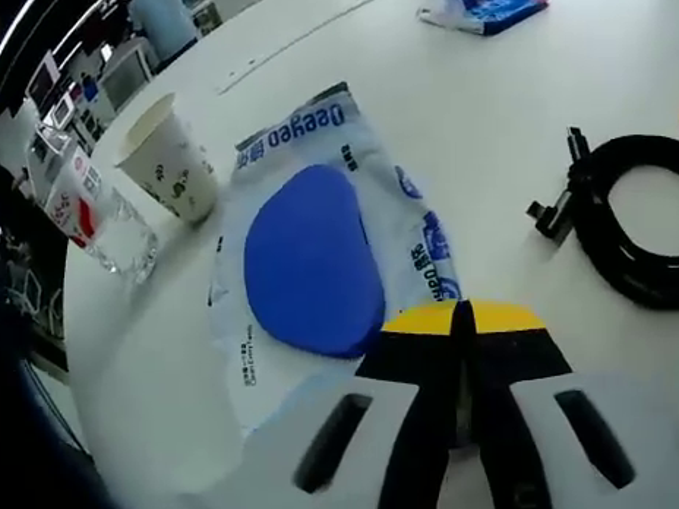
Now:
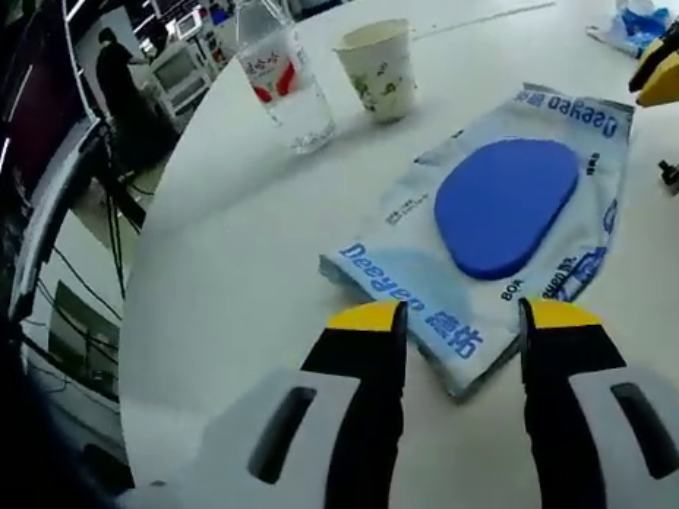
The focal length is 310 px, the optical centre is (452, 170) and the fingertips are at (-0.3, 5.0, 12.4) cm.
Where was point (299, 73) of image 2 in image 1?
[94, 205]
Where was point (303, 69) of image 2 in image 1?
[97, 197]
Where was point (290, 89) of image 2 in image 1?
[94, 226]
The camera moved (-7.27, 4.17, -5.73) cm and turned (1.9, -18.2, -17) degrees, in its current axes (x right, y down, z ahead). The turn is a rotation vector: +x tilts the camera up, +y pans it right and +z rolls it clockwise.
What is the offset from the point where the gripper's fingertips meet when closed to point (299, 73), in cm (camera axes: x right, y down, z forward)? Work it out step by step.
Match in image 1: (94, 205)
Lens distortion: too large to triangulate
Depth ≈ 22.8 cm
Right of the camera ≈ -12.9 cm
Down from the camera ≈ -8.1 cm
Offset = (right, down, depth) - fingertips = (-12.9, -8.1, 22.8) - (-0.3, 5.0, 12.4) = (-12.6, -13.1, 10.4) cm
Is that point where the fingertips would close? no
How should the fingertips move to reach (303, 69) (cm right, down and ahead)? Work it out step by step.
Match in image 1: (97, 197)
Lens distortion: too large to triangulate
Depth ≈ 23.2 cm
Right of the camera ≈ -12.7 cm
Down from the camera ≈ -8.6 cm
Offset = (right, down, depth) - fingertips = (-12.7, -8.6, 23.2) - (-0.3, 5.0, 12.4) = (-12.4, -13.6, 10.8) cm
Is that point where the fingertips would close? no
